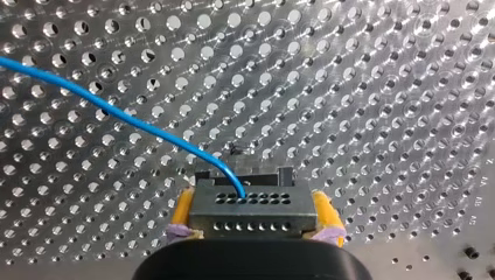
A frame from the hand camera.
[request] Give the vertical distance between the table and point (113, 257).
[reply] 0 mm
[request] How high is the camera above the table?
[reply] 248 mm
